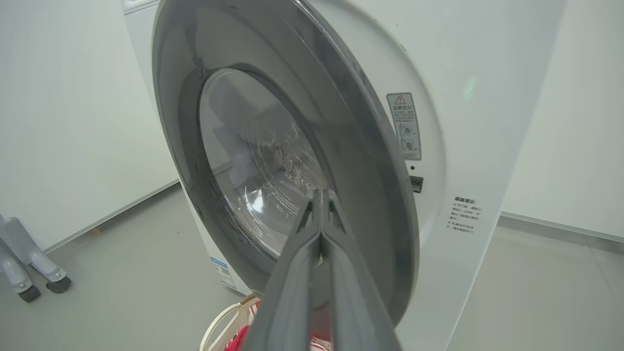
Input: Which has more distance from the camera: the point at (513, 202) or the point at (89, 184)?
[a] the point at (89, 184) [b] the point at (513, 202)
Output: [a]
Input: Which has more distance from the camera: the point at (59, 332) or the point at (77, 261)?
[a] the point at (59, 332) [b] the point at (77, 261)
Output: [b]
Input: If you stretched a string from the point at (89, 184) straight to the point at (59, 332), how long would it be?
[a] 34.3 cm [b] 20.4 cm [c] 12.1 cm [d] 57.7 cm
Output: [d]
Input: The point at (96, 165) — depth?
[a] 10.9 cm [b] 94.4 cm [c] 22.3 cm [d] 45.9 cm
Output: [b]
